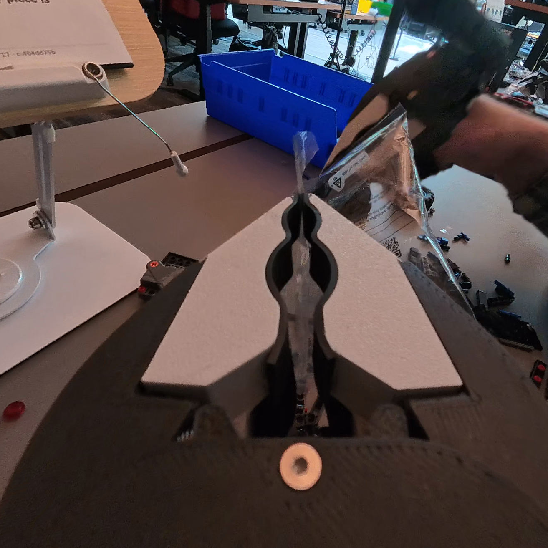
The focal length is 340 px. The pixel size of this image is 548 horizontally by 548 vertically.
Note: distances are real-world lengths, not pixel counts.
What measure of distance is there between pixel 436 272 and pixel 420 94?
18.1cm

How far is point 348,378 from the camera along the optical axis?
0.231 feet

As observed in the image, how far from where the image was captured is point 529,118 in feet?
0.87

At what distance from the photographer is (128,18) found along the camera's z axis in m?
0.25

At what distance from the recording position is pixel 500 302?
0.35 meters

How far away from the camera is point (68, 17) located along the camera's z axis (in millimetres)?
210

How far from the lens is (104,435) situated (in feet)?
0.21

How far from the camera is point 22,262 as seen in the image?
31.7 centimetres

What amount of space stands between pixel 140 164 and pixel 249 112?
20.6cm

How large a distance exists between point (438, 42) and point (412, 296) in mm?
282

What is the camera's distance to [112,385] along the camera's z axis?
7.0 centimetres

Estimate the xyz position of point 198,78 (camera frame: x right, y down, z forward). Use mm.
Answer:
(-655, -1762, 2863)

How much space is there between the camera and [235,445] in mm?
56

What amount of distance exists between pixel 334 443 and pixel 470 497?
0.063 feet

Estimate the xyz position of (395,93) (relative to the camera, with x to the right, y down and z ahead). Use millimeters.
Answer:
(108, -161, 271)

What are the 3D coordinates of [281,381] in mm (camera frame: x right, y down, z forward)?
(8, 76, 260)
